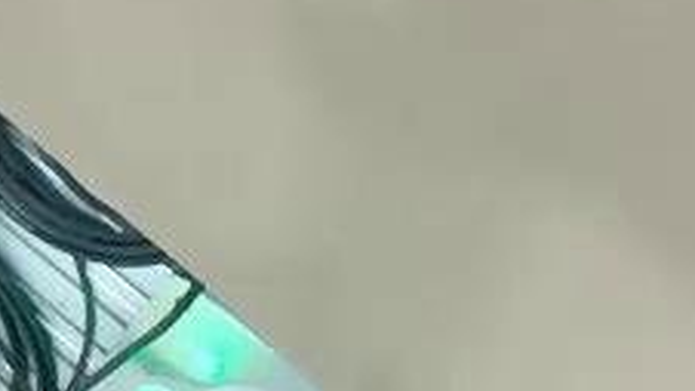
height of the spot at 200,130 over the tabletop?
0 millimetres
